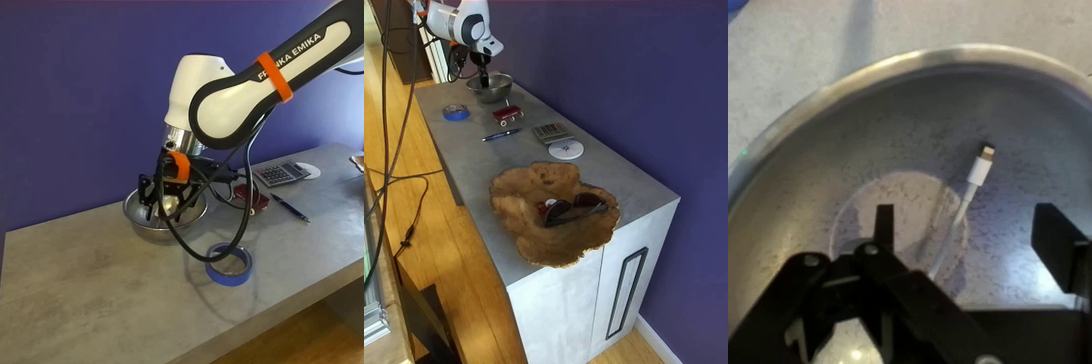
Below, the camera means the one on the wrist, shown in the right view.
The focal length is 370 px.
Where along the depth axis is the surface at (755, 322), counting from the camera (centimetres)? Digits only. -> 8.8
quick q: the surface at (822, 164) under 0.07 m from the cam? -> no
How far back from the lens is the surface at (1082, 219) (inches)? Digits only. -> 7.9
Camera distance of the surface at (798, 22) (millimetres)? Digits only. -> 171
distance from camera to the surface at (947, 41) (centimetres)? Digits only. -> 19.7
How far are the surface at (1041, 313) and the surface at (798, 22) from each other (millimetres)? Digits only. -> 156
